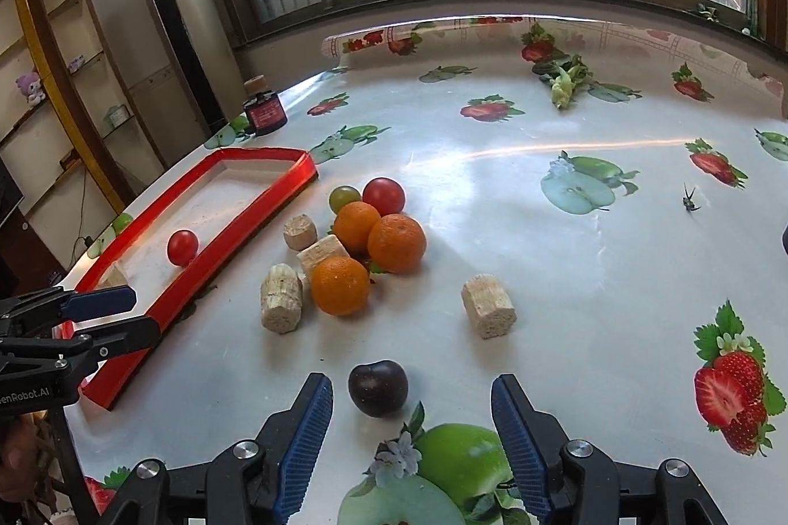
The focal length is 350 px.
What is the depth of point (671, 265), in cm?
18.5
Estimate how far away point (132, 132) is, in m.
1.448
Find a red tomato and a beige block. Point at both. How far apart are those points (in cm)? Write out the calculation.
Red tomato: at (382, 194), depth ~ 24.6 cm
Beige block: at (487, 305), depth ~ 17.2 cm
Offset across the image ~ 9.6 cm
Depth offset = 24.6 - 17.2 = 7.4 cm
Straight-line distance = sqrt(offset across the image**2 + depth offset**2) = sqrt(9.6**2 + 7.4**2) = 12.1 cm
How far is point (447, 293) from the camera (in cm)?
20.9
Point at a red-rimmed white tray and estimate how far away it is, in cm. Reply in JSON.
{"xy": [159, 216], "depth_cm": 36.0}
